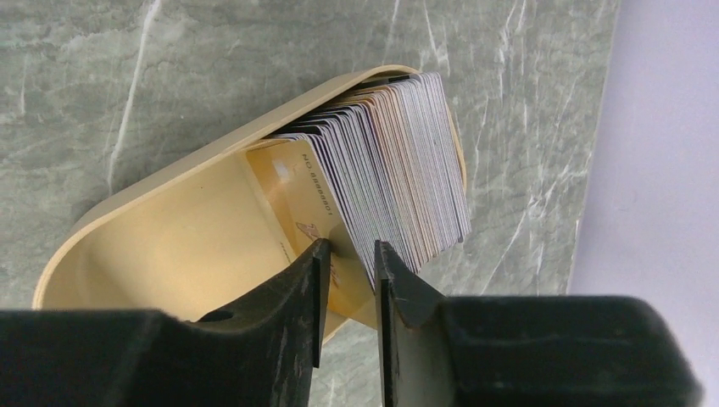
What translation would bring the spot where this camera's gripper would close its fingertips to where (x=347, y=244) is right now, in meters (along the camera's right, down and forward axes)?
(-0.002, -0.001, 0.002)

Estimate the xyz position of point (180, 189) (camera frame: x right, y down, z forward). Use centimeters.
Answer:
(-8.5, -0.6, 16.7)

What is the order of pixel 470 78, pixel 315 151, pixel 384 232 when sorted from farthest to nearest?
pixel 470 78 → pixel 384 232 → pixel 315 151

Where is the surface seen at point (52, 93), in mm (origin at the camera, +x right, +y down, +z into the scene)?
(-120, -41, 139)

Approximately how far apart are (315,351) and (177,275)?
92mm

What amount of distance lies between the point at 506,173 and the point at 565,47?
12.0 cm

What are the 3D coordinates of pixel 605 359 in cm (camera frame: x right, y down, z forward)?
(2.0, 1.3, 3.1)

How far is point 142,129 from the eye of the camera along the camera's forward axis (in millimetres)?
157

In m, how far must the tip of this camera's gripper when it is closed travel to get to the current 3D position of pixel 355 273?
0.01

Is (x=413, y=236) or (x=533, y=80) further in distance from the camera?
(x=533, y=80)

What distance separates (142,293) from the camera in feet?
0.55

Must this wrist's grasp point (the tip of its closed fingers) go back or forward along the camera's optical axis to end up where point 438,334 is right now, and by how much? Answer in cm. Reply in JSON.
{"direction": "back", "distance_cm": 10.9}

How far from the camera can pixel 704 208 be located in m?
0.33

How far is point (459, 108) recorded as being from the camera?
0.26 meters

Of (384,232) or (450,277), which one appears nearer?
(384,232)

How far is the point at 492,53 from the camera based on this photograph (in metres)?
0.26

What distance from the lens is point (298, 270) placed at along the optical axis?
11.0 centimetres

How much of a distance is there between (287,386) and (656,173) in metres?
0.42

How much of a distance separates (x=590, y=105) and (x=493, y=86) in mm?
138

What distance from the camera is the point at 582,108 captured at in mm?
336

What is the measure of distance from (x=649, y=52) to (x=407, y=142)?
346 mm

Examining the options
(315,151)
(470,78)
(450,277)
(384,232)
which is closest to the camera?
(315,151)

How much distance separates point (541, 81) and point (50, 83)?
0.31 m

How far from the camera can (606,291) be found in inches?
15.90

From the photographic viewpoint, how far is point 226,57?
0.17 m

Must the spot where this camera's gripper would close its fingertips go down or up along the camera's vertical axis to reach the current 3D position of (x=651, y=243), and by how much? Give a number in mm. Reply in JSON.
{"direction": "down", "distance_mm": 24}

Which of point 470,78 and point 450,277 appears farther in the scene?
point 450,277
